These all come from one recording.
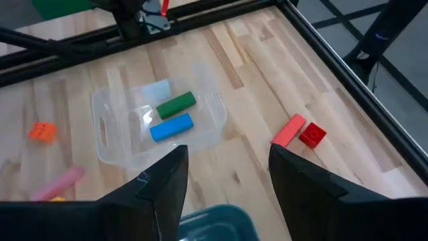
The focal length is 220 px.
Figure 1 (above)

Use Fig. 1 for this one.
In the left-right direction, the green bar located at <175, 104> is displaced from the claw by 80 mm left.
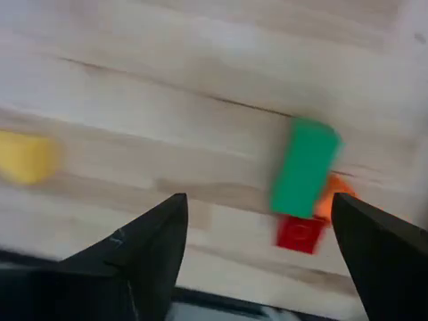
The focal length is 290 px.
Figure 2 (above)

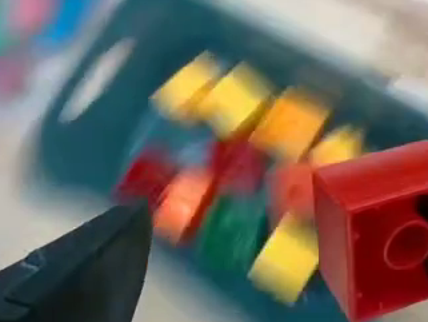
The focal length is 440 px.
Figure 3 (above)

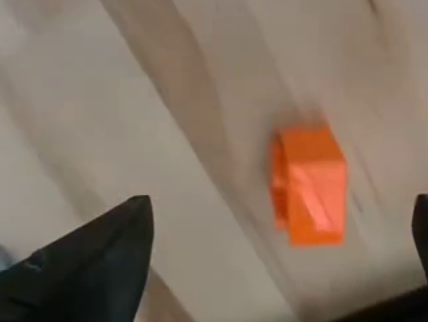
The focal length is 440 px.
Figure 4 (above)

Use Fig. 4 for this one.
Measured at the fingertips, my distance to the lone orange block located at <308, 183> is 36 mm.
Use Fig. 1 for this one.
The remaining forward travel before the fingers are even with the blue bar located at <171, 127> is 266 mm.
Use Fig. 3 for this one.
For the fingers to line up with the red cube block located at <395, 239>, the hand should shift 22 mm right.
